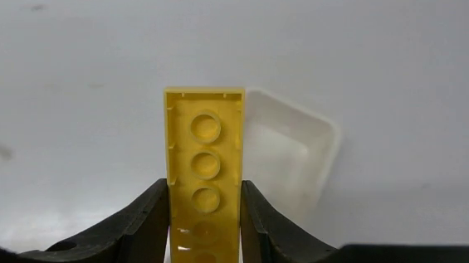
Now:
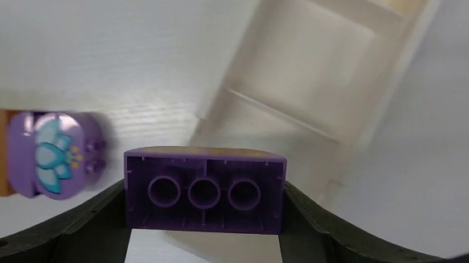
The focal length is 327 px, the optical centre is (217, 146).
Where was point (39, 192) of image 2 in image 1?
out of view
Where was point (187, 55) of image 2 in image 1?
hidden
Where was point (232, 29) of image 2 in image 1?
hidden
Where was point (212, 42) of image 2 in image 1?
hidden
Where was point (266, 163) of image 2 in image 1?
moved
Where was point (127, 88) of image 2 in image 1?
hidden
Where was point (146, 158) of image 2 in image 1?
moved
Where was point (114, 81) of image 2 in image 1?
hidden
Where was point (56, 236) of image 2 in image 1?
on the gripper
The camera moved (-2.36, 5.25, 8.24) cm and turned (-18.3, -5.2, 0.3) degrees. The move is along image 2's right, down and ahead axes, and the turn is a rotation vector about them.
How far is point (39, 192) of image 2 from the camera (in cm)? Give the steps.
Match in image 1: out of view, so can't triangulate
Depth ~ 23.5 cm
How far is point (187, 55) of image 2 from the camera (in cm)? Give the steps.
Match in image 1: hidden, so can't triangulate
Depth ~ 24.9 cm
